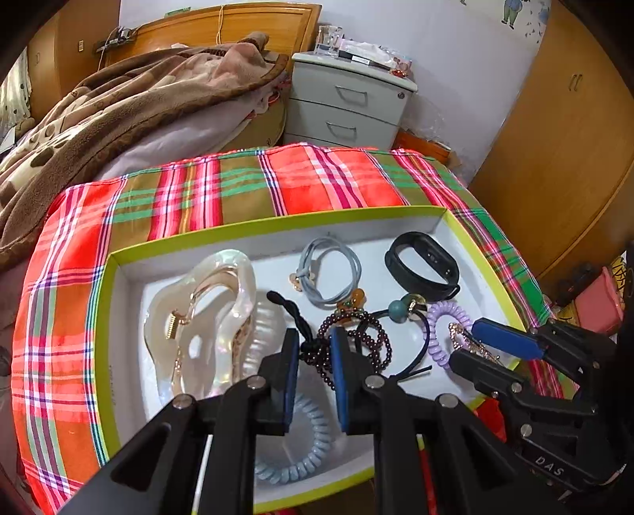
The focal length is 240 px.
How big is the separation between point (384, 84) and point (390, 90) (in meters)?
0.03

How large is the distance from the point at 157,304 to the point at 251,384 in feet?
0.19

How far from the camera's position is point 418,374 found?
0.14 m

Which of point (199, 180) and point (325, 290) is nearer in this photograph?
point (325, 290)

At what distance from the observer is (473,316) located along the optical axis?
0.18 meters

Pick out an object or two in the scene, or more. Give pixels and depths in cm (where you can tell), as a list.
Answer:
- table (238, 189): 20.0 cm
- watch band (422, 263)
- tray (473, 261): 18.4 cm

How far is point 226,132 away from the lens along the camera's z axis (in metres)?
0.46

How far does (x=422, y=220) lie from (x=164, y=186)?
0.819 ft

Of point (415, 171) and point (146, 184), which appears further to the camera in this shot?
point (415, 171)

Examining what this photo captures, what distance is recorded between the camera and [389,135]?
0.72 meters

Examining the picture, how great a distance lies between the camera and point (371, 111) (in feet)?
2.15

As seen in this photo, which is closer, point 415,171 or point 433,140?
point 415,171

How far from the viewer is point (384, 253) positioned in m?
0.20

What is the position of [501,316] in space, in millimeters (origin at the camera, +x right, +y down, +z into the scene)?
(159, 37, 159)

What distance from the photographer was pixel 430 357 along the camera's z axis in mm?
149

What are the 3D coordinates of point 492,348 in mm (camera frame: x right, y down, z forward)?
(142, 60, 149)

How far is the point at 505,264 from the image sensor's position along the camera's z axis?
0.23m

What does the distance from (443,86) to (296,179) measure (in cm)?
121.4
